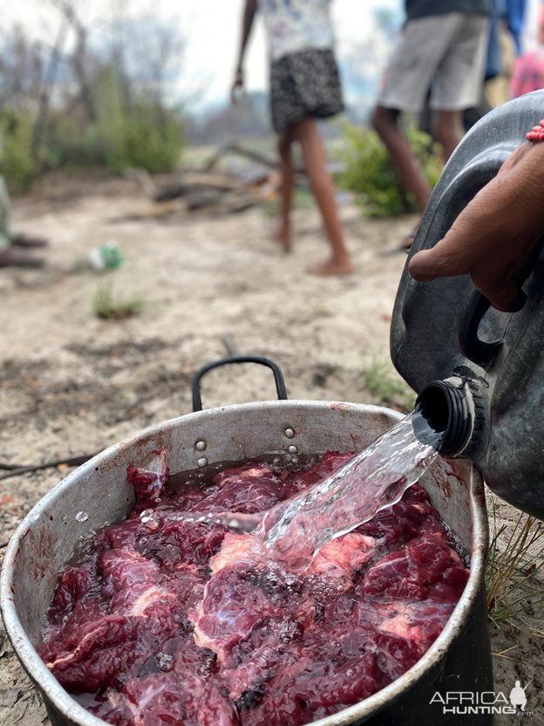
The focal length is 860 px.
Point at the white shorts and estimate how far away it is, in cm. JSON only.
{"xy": [438, 64], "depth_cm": 333.7}
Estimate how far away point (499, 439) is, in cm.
147.3
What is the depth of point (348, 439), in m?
1.826
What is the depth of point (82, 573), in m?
1.670
